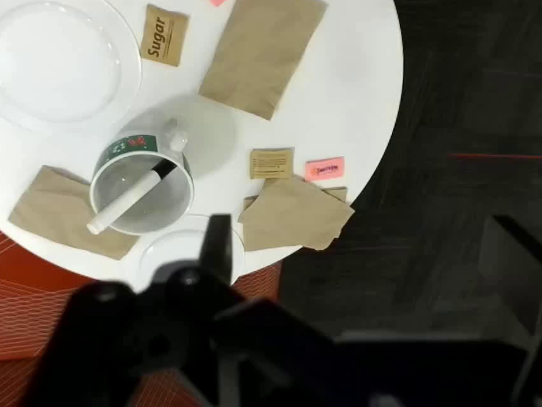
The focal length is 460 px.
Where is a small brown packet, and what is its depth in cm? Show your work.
Pixel: (271, 163)
Opposite edges: (249, 163), (292, 163)
Apparent size = 292 - 249 = 43 px
Physical size ≈ 6.4 cm
Distance = focal length × physical size / apparent size = 460 × 6.4 / 43 = 68.5 cm
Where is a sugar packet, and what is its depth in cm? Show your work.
Pixel: (164, 37)
Opposite edges: (156, 61), (168, 11)
Apparent size = √((168 - 156)² + (61 - 11)²) = 51 px
Physical size ≈ 6.1 cm
Distance = focal length × physical size / apparent size = 460 × 6.1 / 51 = 55.0 cm
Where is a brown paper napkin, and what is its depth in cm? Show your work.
Pixel: (49, 210)
Opposite edges: (24, 191), (136, 243)
Apparent size = √((136 - 24)² + (243 - 191)²) = 123 px
Physical size ≈ 16.9 cm
Distance = focal length × physical size / apparent size = 460 × 16.9 / 123 = 63.2 cm
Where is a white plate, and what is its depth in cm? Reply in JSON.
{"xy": [52, 61], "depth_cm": 53.7}
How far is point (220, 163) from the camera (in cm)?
66.1
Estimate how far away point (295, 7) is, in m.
0.57
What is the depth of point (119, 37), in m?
0.54
